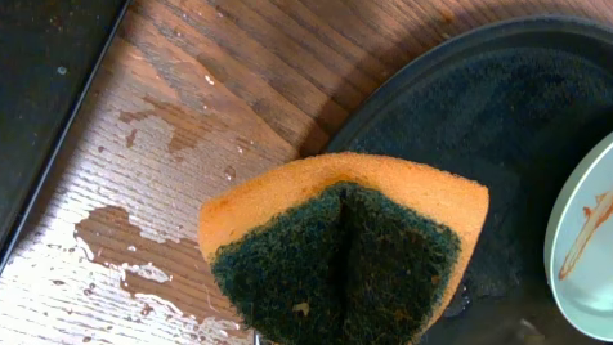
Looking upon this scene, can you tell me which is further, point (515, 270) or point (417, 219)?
point (515, 270)

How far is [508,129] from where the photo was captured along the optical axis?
25.6 centimetres

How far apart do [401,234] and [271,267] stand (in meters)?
0.024

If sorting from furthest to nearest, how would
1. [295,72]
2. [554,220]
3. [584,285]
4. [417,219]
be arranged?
[584,285]
[554,220]
[295,72]
[417,219]

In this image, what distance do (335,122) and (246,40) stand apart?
61 millimetres

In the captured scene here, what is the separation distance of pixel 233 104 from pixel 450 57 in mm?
115

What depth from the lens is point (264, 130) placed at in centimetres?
21.8

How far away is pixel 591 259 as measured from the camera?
29.4 centimetres

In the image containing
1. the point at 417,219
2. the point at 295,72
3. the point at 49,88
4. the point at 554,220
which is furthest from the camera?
the point at 554,220

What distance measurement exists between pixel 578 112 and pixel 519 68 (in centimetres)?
6.3

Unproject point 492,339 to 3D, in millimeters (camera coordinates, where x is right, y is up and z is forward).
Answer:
(138, -124, 293)

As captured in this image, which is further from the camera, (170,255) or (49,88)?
(170,255)

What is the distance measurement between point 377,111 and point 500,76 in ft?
0.282

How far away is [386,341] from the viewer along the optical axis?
7.4 centimetres

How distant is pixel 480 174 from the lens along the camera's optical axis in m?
0.258

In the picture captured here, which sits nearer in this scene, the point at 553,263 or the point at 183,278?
the point at 183,278

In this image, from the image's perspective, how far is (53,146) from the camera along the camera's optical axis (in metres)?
0.192

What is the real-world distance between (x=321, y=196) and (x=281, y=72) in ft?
0.482

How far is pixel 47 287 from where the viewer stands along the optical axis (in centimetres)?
20.4

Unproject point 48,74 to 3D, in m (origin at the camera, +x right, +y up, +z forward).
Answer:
(-0.107, 0.041, 0.186)

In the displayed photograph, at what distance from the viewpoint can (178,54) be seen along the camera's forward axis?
0.200m

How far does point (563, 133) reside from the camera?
27.1 cm

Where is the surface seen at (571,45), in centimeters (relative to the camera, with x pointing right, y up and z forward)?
(16.2, 7.8, 24.6)
